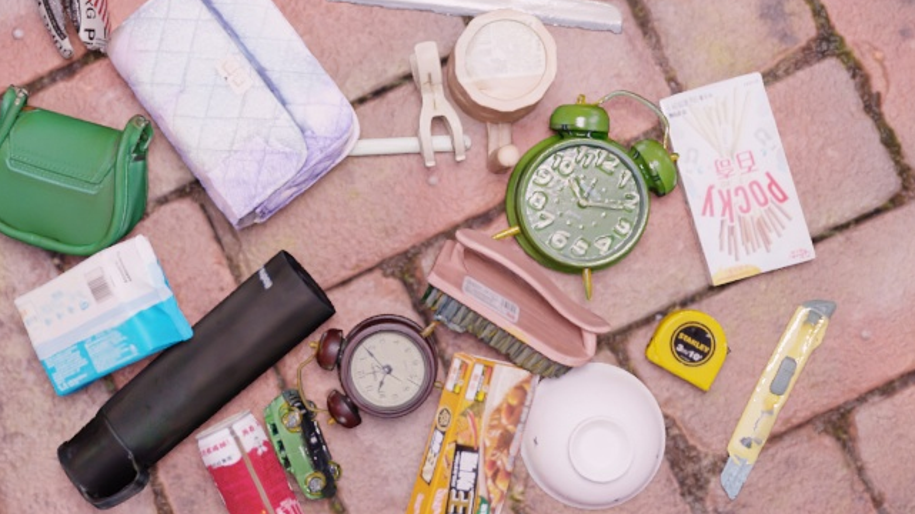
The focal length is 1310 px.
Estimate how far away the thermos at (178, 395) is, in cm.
104.0
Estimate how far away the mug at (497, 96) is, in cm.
102.8
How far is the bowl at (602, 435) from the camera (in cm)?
103.0
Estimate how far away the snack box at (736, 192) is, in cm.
105.4
